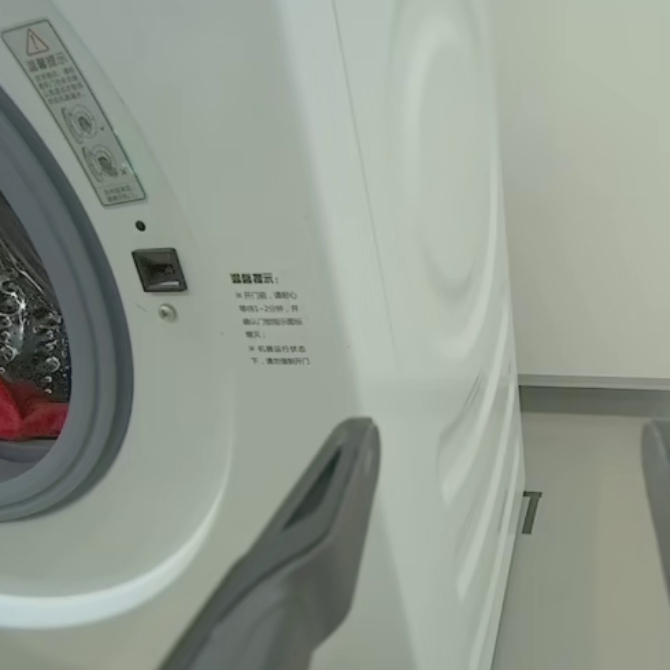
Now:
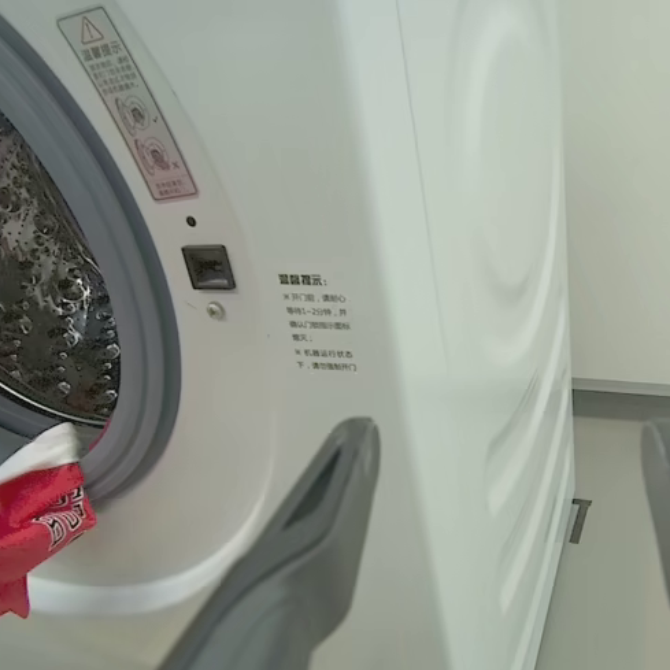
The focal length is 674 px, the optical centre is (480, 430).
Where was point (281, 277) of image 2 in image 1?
[233, 276]
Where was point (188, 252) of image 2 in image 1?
[138, 256]
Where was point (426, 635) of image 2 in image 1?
[388, 621]
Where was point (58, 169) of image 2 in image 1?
[3, 178]
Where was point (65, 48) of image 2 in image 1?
[9, 60]
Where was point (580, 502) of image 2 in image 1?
[531, 494]
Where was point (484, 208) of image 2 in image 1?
[425, 209]
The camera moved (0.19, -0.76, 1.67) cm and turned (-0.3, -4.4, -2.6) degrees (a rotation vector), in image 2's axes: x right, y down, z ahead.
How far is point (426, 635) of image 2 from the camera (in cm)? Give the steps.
Match in image 1: (388, 621)
Lens distortion: small
Corrected for the turn = (388, 621) rotated by (0.3, 4.4, 2.6) degrees = (432, 613)
Disparity in y = 613 - 635 = -22 px
Pixels from centre = 613 - 430 = 183 px
Depth = (focal length · move down - pixels from centre · move ahead) / disparity = (674 · (-0.76) - 183 · 1.67) / (-22) = (-512.24 - 305.61) / (-22) = -817.85 / (-22) = 37.2 cm
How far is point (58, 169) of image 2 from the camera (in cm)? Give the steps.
Match in image 1: (3, 178)
Lens distortion: too large to triangulate
Estimated depth ≈ 30.0 cm
